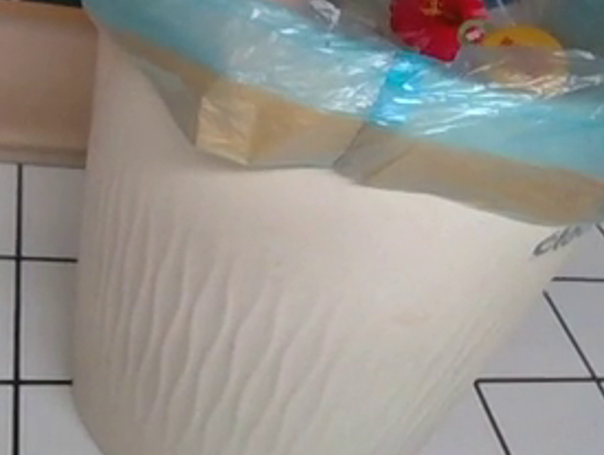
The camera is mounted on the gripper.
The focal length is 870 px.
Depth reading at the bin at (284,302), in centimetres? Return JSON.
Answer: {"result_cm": 34.1}
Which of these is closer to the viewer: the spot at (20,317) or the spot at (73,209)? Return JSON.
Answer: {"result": "spot at (20,317)"}
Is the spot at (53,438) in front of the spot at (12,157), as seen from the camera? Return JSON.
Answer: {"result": true}
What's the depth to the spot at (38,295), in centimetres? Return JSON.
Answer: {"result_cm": 54.7}
